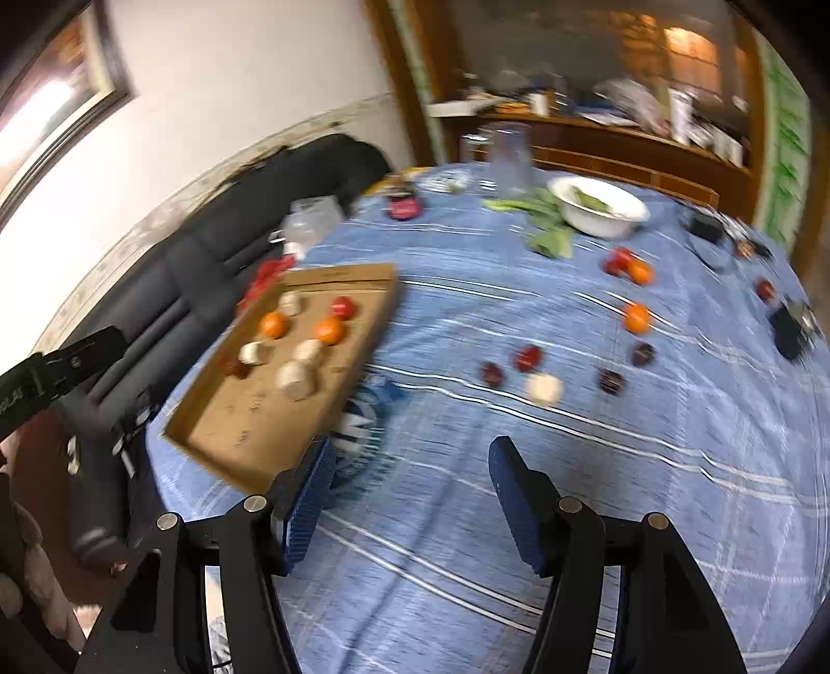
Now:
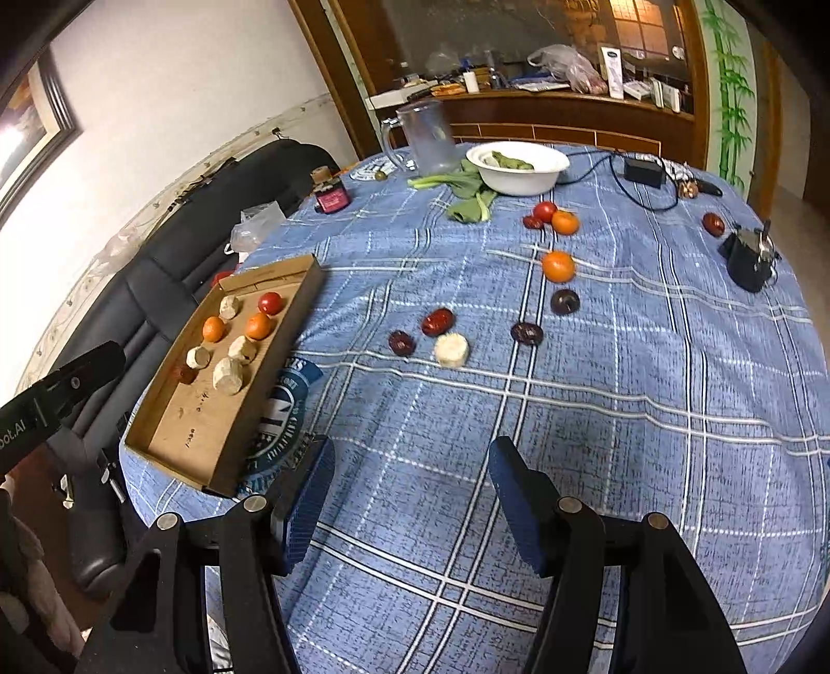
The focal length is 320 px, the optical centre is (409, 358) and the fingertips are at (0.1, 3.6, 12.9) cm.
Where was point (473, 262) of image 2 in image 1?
[560, 301]
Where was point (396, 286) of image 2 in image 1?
[483, 314]
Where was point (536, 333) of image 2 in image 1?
[619, 383]
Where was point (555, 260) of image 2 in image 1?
[635, 312]
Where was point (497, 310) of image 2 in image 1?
[583, 355]
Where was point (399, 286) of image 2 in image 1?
[485, 314]
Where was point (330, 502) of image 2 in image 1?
[413, 528]
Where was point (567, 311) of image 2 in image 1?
[643, 364]
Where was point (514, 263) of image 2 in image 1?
[597, 308]
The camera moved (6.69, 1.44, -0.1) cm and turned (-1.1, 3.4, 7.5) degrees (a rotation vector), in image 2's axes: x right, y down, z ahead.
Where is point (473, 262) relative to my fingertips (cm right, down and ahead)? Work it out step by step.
Match in image 1: (560, 301)
Lens distortion: too large to triangulate
Depth ≈ 30.9 cm
Right of the camera ≈ 6.5 cm
Down from the camera ≈ -9.8 cm
From the fingertips = (right, down, depth) - fingertips = (6.5, -9.8, 30.9) - (0.1, 3.6, 12.9) = (6.4, -13.4, 18.0) cm
Between the fingers? no
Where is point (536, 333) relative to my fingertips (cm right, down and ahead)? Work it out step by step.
Match in image 1: (619, 383)
Lens distortion: too large to triangulate
Depth ≈ 24.2 cm
Right of the camera ≈ 10.2 cm
Down from the camera ≈ -2.0 cm
From the fingertips = (right, down, depth) - fingertips = (10.2, -2.0, 24.2) - (0.1, 3.6, 12.9) = (10.1, -5.6, 11.3) cm
Between the fingers? no
